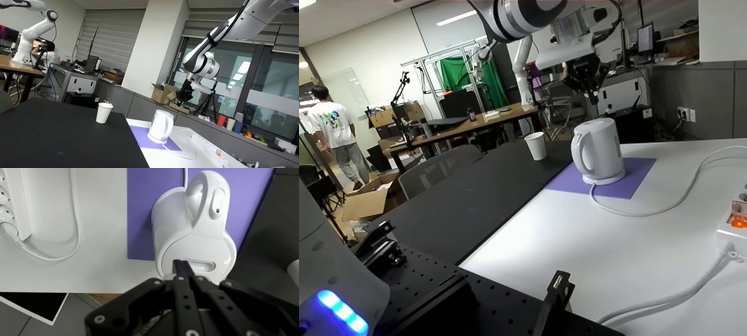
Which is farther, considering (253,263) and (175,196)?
(253,263)

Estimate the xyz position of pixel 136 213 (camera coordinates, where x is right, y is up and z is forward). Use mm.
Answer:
(-34, 93, 405)

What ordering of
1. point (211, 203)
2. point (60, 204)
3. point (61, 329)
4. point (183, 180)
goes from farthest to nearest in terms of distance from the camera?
point (61, 329) > point (60, 204) > point (183, 180) > point (211, 203)

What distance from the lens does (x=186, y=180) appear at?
35.6 cm

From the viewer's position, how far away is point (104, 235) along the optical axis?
44.2 centimetres

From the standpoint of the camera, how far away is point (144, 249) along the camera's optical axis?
46.3 centimetres

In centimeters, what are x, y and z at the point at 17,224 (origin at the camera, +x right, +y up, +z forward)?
(-29.9, 6.4, 38.5)

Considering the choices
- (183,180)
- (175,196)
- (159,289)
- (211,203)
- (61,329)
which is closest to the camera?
(159,289)

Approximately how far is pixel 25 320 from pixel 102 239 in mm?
1007

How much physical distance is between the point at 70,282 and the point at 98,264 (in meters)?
0.129

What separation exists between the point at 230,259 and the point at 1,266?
0.615m

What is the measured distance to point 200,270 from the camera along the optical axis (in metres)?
0.269

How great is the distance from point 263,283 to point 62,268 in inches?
24.29

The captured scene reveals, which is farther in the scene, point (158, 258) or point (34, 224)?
point (34, 224)

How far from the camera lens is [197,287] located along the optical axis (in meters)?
0.118

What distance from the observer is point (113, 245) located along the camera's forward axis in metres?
0.459

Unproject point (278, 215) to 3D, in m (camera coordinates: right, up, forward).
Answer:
(0.296, 0.087, 0.397)

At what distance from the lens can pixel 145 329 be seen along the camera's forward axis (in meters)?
0.111

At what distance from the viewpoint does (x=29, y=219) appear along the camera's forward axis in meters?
0.416

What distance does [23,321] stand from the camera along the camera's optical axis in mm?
1057

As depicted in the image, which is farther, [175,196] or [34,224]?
[34,224]

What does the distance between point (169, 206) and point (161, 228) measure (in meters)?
0.055

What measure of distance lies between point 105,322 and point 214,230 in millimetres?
190
